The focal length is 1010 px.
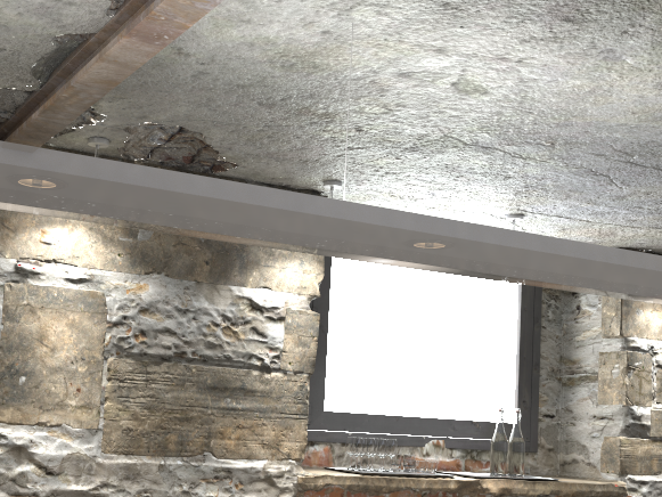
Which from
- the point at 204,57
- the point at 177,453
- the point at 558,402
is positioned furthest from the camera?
the point at 558,402

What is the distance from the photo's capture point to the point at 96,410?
11.1ft

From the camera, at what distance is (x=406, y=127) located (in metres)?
3.06

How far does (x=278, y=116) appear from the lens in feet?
9.86

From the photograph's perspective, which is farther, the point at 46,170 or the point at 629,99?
the point at 629,99

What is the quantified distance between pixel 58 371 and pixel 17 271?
1.18 feet

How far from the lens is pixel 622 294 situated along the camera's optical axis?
2602 millimetres

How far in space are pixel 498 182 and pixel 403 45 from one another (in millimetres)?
1371

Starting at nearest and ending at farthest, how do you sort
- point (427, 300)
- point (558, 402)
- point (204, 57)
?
point (204, 57)
point (427, 300)
point (558, 402)

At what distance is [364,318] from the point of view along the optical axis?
4.47 m

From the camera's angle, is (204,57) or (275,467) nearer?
(204,57)

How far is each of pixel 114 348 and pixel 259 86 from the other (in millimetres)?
1193

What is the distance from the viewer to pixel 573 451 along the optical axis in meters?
4.86

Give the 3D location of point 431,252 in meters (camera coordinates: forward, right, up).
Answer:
(2.29, 0.22, -0.01)

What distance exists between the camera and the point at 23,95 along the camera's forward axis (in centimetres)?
294

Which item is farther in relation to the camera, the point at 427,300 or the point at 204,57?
the point at 427,300

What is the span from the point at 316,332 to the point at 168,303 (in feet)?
2.02

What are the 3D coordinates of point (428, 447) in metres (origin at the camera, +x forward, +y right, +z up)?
(4.53, 0.44, -0.89)

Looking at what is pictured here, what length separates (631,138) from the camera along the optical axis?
309 cm

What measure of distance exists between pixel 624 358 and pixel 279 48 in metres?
2.87

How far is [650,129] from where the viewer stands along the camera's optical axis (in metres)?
2.99

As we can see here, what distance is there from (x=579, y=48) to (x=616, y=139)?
772 millimetres

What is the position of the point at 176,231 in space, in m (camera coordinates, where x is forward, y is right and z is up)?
(2.02, -0.31, 0.03)
